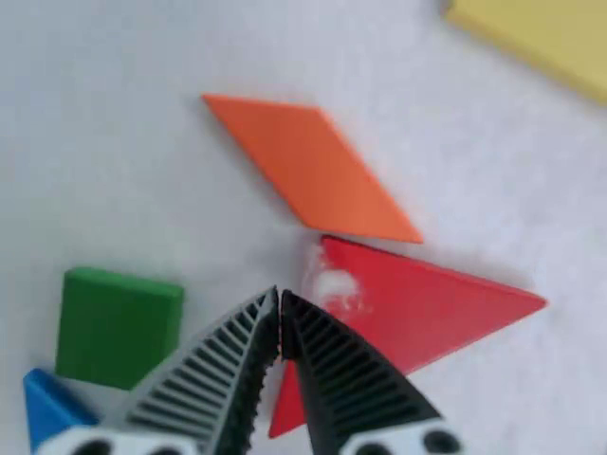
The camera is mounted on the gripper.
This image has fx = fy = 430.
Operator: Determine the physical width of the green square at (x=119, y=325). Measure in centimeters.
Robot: about 3.6 centimeters
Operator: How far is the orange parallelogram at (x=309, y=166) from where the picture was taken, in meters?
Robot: about 0.125 meters
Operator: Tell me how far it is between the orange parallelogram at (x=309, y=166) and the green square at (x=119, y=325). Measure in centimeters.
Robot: about 7.6 centimeters
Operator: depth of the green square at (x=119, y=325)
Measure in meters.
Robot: about 0.133 meters
